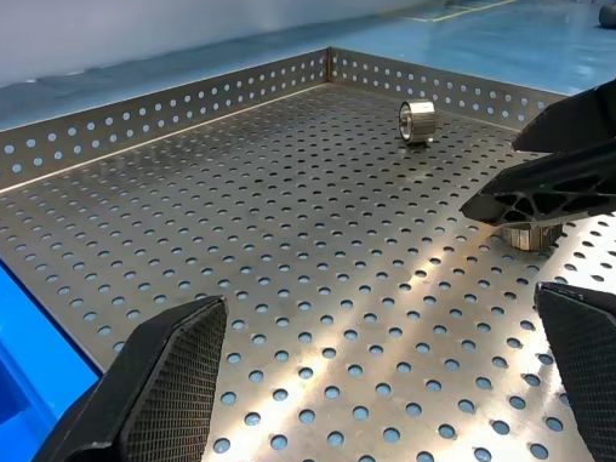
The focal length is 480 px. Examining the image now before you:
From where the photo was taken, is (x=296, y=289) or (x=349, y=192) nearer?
(x=296, y=289)

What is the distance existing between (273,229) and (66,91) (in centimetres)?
38.5

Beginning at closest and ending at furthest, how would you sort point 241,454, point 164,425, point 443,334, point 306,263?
point 164,425 → point 241,454 → point 443,334 → point 306,263

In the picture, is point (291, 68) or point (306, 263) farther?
point (291, 68)

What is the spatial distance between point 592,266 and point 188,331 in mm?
252

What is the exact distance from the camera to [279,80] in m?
0.507

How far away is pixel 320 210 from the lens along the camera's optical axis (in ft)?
1.036

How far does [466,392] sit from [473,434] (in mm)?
19

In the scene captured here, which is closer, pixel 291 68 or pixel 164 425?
pixel 164 425

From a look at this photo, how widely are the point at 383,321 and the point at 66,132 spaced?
29.3 cm

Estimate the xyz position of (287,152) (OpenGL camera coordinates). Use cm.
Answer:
(-1.6, 6.4, -39.3)

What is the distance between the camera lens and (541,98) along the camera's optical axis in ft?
1.371

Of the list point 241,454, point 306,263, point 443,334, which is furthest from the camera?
point 306,263

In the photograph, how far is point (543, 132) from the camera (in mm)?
267

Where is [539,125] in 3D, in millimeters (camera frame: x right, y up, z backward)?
(133, 61, -269)

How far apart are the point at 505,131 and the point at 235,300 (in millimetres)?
316

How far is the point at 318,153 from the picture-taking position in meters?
0.390

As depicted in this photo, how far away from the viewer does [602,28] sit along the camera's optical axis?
34.71 inches

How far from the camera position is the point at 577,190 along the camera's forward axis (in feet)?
0.639

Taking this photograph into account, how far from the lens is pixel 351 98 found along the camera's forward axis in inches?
19.95

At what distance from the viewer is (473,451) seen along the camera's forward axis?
17.4cm

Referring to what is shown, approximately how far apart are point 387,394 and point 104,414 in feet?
0.495

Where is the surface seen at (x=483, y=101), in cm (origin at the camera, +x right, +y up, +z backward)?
(16.8, 12.4, -45.0)
